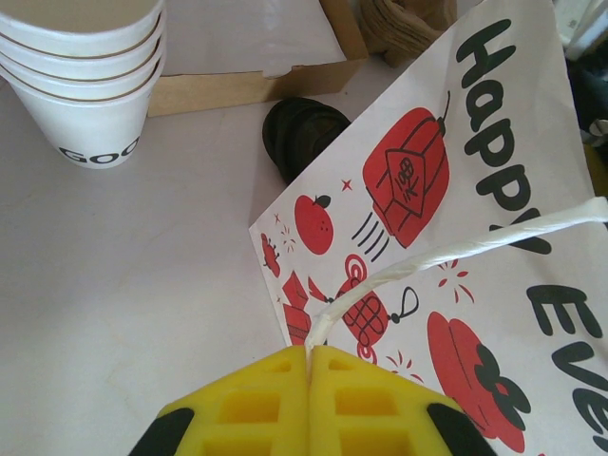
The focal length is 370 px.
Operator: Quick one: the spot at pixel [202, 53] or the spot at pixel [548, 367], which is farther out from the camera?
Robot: the spot at pixel [202, 53]
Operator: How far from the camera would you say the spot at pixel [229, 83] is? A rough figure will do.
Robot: 31 cm
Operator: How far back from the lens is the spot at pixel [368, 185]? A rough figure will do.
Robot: 18 cm
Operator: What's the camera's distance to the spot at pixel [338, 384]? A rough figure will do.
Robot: 7 cm
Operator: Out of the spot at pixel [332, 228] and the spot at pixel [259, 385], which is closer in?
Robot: the spot at pixel [259, 385]
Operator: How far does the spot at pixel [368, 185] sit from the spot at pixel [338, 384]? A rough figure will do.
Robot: 13 cm
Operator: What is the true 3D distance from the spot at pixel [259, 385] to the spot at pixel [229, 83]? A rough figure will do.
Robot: 28 cm
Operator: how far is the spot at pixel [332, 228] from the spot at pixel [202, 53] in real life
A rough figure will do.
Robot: 21 cm
